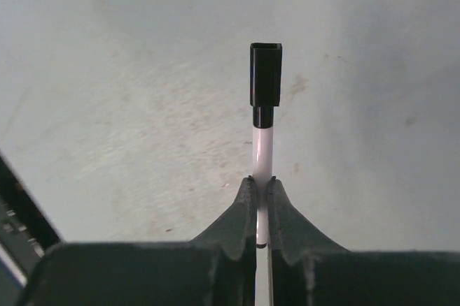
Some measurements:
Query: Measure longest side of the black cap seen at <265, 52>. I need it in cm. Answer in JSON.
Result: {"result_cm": 2.3}
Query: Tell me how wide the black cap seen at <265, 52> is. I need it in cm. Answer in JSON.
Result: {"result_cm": 1.1}
